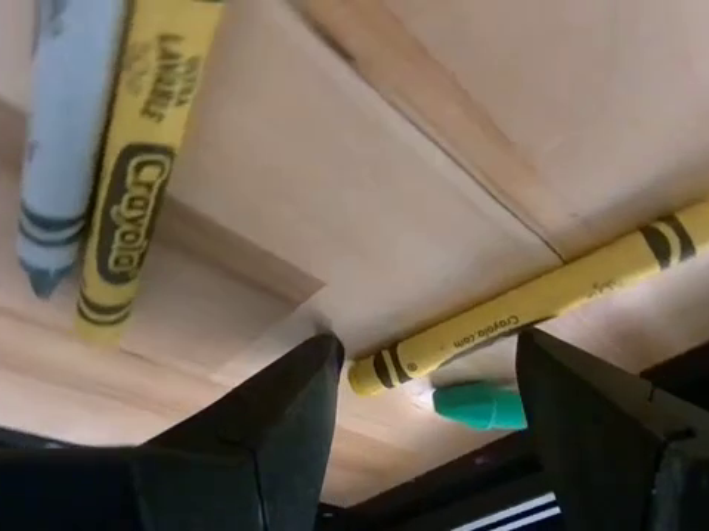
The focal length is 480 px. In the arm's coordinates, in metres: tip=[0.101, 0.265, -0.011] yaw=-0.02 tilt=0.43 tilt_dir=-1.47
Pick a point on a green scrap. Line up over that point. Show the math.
Green scrap: pixel (476, 406)
Going straight down, the gripper lands at: (435, 346)
Error right in the image ≈ 0.010 m
Error up in the image ≈ -0.018 m
Image right, in the arm's axes = (cos(yaw), sin(yaw)) = (cos(-0.02), sin(-0.02)) = (1.000, -0.020)
Image up, in the arm's axes = (-sin(yaw), cos(yaw)) = (0.020, 1.000)
Move = error right * image right + error up * image up = 0.010 * (1.000, -0.020) + (-0.018) * (0.020, 1.000) = (0.010, -0.018) m
New position = tip + move = (0.101, 0.265) + (0.010, -0.018) = (0.111, 0.247) m
Length of the move = sqrt(0.010^2 + (-0.018)^2) = 0.021 m
Already lined up (within 0.02 m)? 0.021 >= 0.02, so no
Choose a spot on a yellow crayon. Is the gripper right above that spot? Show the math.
Yellow crayon: pixel (566, 292)
Going straight down, the gripper lands at: (435, 346)
Error right in the image ≈ 0.023 m
Error up in the image ≈ 0.023 m
Image right, in the arm's axes = (cos(yaw), sin(yaw)) = (cos(-0.02), sin(-0.02)) = (1.000, -0.020)
Image up, in the arm's axes = (-sin(yaw), cos(yaw)) = (0.020, 1.000)
Move = error right * image right + error up * image up = 0.023 * (1.000, -0.020) + 0.023 * (0.020, 1.000) = (0.023, 0.023) m
New position = tip + move = (0.101, 0.265) + (0.023, 0.023) = (0.124, 0.288) m
Length of the move = sqrt(0.023^2 + 0.023^2) = 0.033 m
Lined up (within 0.02 m)? 0.033 >= 0.02, so no
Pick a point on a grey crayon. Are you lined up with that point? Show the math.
Grey crayon: pixel (55, 133)
Going straight down, the gripper lands at: (435, 346)
Error right in the image ≈ -0.051 m
Error up in the image ≈ 0.060 m
Image right, in the arm's axes = (cos(yaw), sin(yaw)) = (cos(-0.02), sin(-0.02)) = (1.000, -0.020)
Image up, in the arm's axes = (-sin(yaw), cos(yaw)) = (0.020, 1.000)
Move = error right * image right + error up * image up = -0.051 * (1.000, -0.020) + 0.060 * (0.020, 1.000) = (-0.050, 0.061) m
New position = tip + move = (0.101, 0.265) + (-0.050, 0.061) = (0.051, 0.326) m
Length of the move = sqrt((-0.050)^2 + 0.061^2) = 0.079 m
Lined up (within 0.02 m)? 0.079 >= 0.02, so no
